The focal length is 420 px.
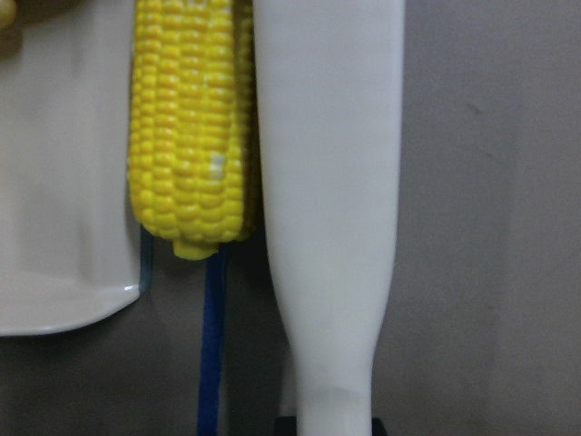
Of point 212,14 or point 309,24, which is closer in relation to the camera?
point 309,24

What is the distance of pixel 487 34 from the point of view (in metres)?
0.177

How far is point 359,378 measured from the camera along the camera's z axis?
0.122 meters

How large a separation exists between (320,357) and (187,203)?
65mm

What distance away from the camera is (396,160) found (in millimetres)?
118

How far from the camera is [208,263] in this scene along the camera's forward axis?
0.615 feet

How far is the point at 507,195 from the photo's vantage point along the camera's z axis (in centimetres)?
18.9

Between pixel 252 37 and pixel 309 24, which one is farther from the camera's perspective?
pixel 252 37

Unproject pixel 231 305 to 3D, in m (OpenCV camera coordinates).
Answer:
(-0.028, 0.040, 0.191)

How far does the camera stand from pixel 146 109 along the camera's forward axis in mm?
140

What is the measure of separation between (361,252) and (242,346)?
10.2cm

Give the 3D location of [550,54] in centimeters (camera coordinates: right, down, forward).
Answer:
(11.1, -7.0, 17.9)

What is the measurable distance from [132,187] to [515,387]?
7.76 inches

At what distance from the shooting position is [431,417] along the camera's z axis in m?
0.204

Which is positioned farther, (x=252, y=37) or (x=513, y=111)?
(x=513, y=111)

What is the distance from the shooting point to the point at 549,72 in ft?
0.592

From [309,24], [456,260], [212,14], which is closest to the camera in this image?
[309,24]

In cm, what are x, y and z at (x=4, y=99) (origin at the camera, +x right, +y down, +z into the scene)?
(-11.9, -4.8, 17.3)

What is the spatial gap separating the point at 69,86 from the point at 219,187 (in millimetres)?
87

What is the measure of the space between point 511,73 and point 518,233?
0.071m

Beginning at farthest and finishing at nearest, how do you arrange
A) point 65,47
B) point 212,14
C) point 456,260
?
point 456,260
point 65,47
point 212,14

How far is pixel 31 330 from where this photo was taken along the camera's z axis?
17.9 centimetres
